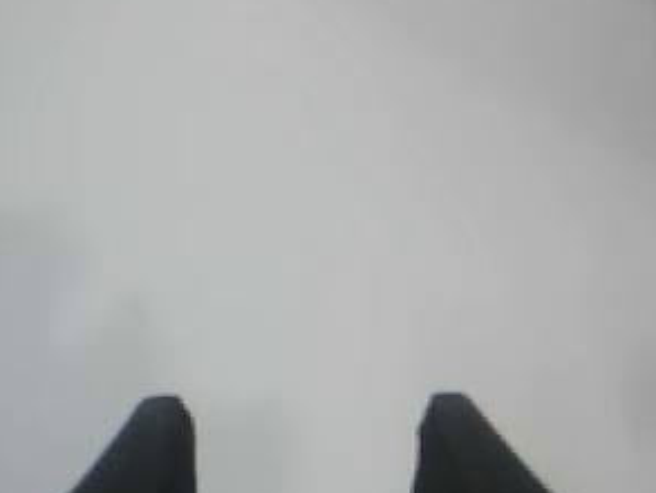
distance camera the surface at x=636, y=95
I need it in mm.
414
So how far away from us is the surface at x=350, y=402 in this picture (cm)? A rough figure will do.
35
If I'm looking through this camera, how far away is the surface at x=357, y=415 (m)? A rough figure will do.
0.34
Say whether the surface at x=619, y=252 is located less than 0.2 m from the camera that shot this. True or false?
False
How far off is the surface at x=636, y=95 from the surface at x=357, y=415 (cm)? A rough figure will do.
17
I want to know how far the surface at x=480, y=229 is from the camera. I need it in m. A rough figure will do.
0.38
